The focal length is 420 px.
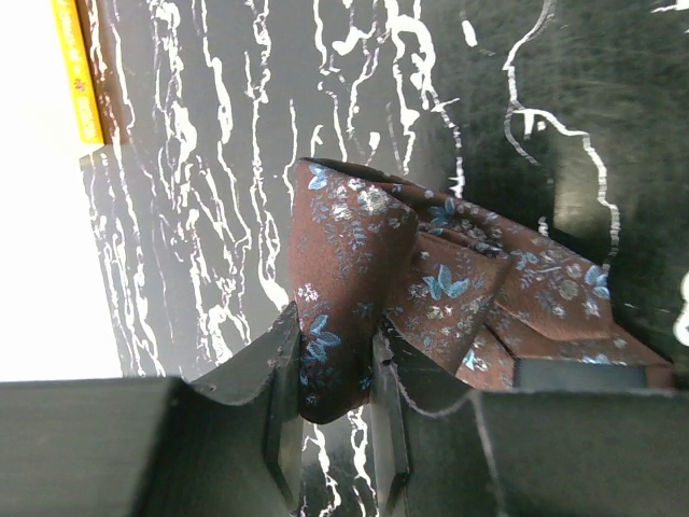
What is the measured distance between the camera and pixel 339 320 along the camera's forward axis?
11.0 centimetres

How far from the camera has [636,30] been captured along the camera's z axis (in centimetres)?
12.8

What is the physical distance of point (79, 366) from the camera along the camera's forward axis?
520mm

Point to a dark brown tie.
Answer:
(452,291)

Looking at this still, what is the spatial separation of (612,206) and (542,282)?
34 mm

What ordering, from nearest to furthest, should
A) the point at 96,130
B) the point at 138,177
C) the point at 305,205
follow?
the point at 305,205 → the point at 138,177 → the point at 96,130

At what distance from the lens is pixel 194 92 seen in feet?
0.949

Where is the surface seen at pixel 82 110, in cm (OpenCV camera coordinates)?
(-24.8, -14.3, 39.0)

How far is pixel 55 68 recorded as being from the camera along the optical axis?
392 millimetres

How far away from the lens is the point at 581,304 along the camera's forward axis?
142mm

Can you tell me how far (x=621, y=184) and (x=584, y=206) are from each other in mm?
13

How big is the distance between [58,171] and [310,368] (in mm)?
522

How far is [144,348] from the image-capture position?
0.440 meters

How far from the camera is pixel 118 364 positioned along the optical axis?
50.5 centimetres

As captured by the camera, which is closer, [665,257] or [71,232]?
[665,257]

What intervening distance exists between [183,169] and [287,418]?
10.79 inches

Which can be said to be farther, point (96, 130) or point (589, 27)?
point (96, 130)

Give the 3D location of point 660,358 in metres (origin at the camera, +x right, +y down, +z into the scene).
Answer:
(0.105, 0.032, 0.138)
